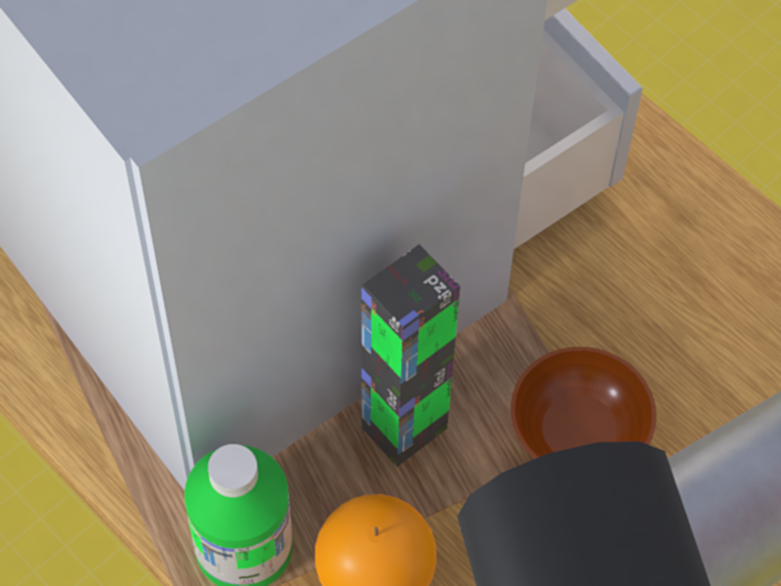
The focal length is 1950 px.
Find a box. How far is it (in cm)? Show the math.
Location: (407, 354)
Opposite edges: (361, 355), (453, 355)
Size in the image = 453 - 361 = 92 px
Physical size ~ 5.9 cm
Depth = focal length * physical size / size in the image = 1950 * 5.9 / 92 = 125.1 cm
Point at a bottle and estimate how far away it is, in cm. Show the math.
Location: (239, 517)
Opposite edges: (188, 520), (289, 511)
Size in the image = sqrt((289 - 188)**2 + (520 - 511)**2) = 101 px
Physical size ~ 6.4 cm
Depth = focal length * physical size / size in the image = 1950 * 6.4 / 101 = 123.6 cm
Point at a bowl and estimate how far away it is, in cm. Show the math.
Location: (581, 401)
Opposite edges: (510, 408), (650, 390)
Size in the image = sqrt((650 - 510)**2 + (408 - 390)**2) = 141 px
Physical size ~ 9.8 cm
Depth = focal length * physical size / size in the image = 1950 * 9.8 / 141 = 135.5 cm
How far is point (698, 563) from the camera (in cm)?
86.3
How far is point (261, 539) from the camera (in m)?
1.235
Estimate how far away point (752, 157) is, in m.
2.484
